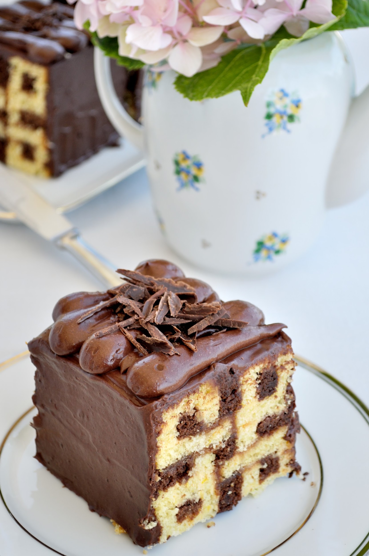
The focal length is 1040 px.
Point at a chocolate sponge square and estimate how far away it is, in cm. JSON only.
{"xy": [164, 401], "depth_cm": 36.9}
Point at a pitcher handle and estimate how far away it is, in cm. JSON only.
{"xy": [114, 102], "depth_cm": 57.6}
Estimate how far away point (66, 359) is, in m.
0.39
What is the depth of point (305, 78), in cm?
47.6
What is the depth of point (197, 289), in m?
0.42
